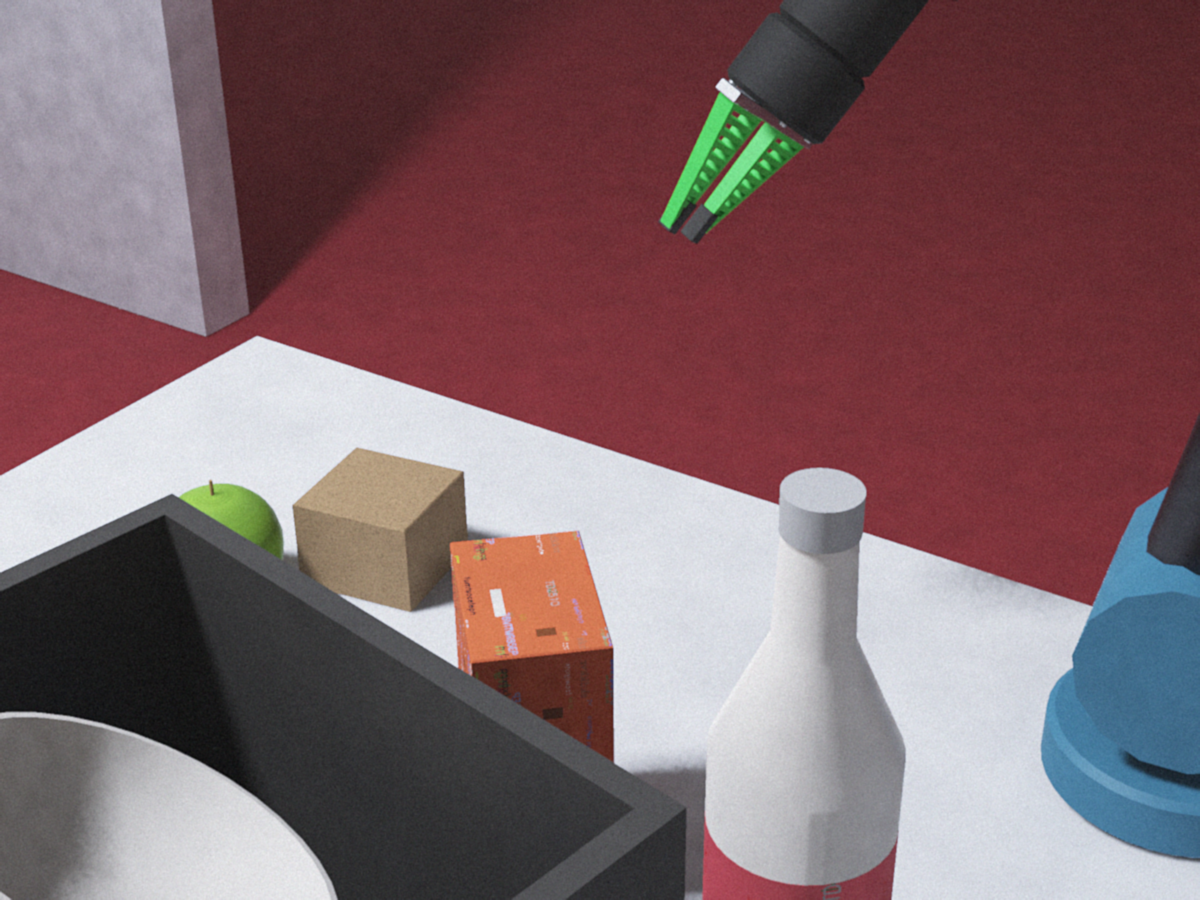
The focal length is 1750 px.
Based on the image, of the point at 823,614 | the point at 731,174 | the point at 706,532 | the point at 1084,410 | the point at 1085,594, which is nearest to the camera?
the point at 823,614

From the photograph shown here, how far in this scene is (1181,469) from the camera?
0.84 metres

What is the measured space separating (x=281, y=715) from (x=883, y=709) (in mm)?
262

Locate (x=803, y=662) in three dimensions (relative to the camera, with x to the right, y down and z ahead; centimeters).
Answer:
(7.4, 7.7, 63.4)

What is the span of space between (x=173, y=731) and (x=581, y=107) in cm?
322.6

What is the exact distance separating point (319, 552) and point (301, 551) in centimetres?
1.4

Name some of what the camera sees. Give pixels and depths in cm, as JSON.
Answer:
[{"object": "box", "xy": [381, 527], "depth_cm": 104.6}]

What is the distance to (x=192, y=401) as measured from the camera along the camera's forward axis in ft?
4.29

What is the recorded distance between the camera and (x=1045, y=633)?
104.7 cm

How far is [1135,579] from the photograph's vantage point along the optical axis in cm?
84.7

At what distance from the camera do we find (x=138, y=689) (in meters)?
0.78

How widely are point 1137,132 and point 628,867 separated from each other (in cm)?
345.2

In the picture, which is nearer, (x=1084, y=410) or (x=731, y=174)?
(x=731, y=174)

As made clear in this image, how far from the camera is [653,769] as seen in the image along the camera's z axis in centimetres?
94.3

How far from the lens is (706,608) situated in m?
1.07

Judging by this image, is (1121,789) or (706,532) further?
(706,532)

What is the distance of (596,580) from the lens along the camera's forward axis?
1099 millimetres

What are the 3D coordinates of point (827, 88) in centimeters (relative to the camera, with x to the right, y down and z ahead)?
(11.3, -17.9, 86.8)
